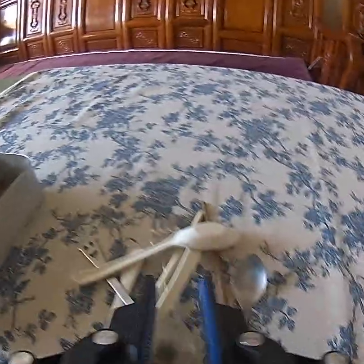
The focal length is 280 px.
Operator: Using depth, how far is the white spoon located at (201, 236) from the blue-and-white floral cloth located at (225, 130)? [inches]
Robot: 9 inches.
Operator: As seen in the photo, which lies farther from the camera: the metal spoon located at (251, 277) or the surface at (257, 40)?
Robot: The surface at (257, 40).
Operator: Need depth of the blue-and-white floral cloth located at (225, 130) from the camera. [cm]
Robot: 41 centimeters.
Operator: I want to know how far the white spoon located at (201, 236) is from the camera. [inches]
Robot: 9 inches.
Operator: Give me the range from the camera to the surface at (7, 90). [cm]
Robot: 64 centimeters.
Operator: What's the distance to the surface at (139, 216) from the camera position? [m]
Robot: 0.29 meters.
